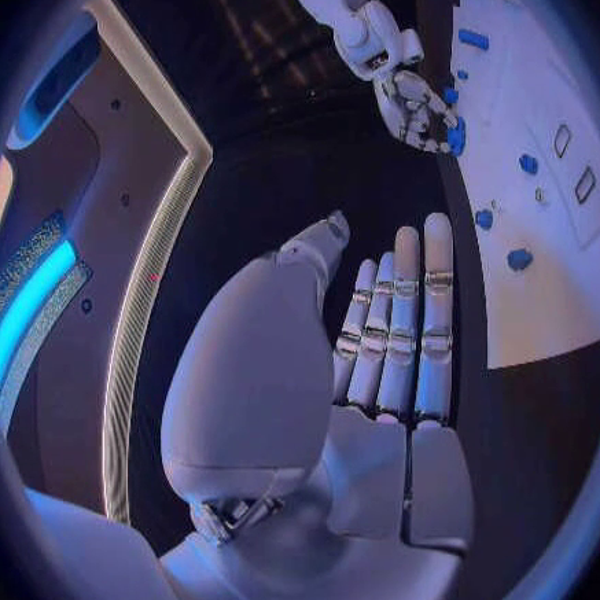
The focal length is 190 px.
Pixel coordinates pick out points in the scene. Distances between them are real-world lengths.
Going straight from the spot at (257, 183) to the spot at (158, 180) covers ninety-one centimetres.
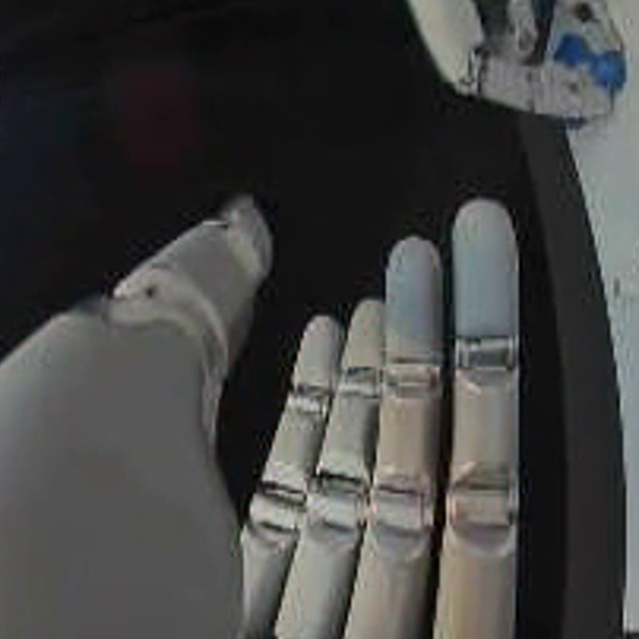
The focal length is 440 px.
Going straight from the spot at (45, 77) to the spot at (260, 83) covers ninety-five centimetres.
